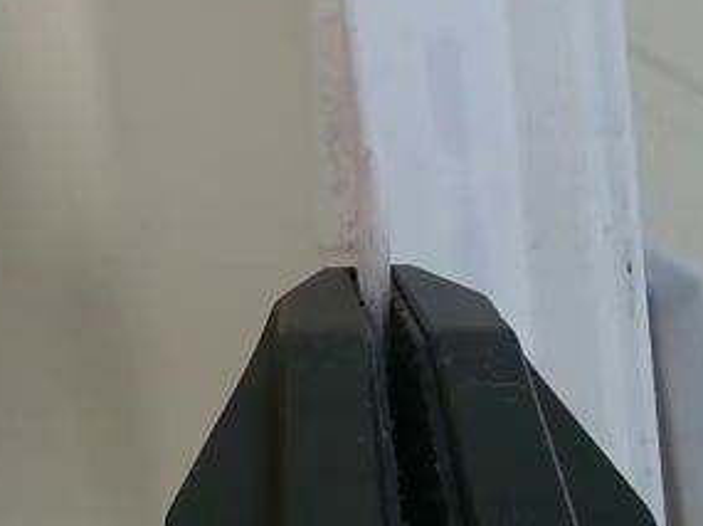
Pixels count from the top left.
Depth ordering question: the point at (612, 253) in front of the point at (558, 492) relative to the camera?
no
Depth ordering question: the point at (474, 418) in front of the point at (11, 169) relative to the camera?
yes
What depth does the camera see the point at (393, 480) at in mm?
67
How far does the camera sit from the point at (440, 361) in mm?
76
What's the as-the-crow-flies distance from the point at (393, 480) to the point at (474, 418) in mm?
8
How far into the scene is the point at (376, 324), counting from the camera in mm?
87
